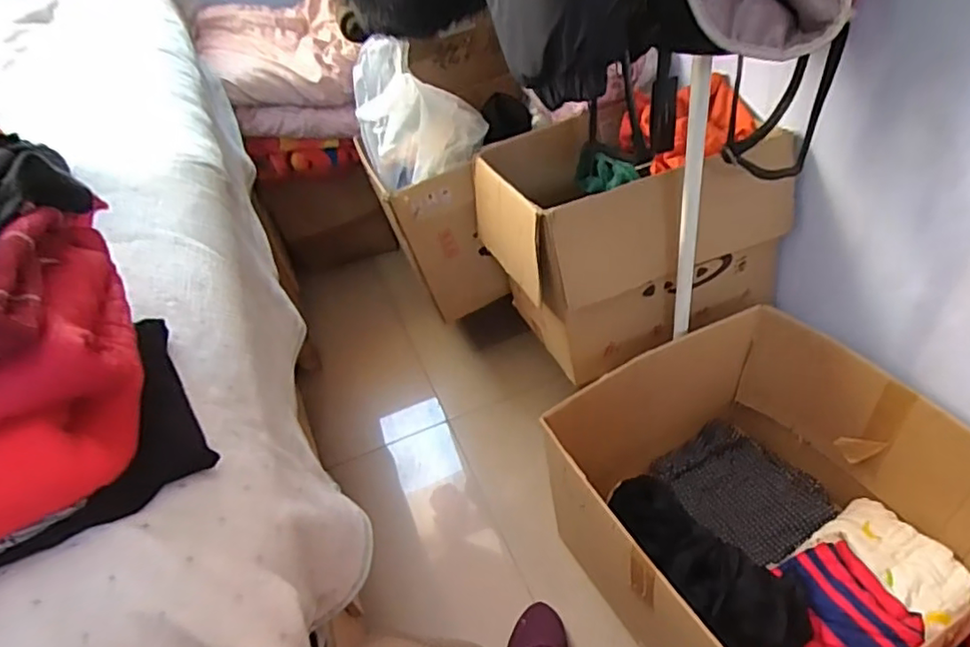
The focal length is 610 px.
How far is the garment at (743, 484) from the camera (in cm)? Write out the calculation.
Edge pixels: (678, 447), (809, 538)
Physical size ≈ 26.9 cm
Apparent size = √((809 - 678)² + (538 - 447)²) = 160 px
Distance = focal length × physical size / apparent size = 610 × 26.9 / 160 = 102.6 cm
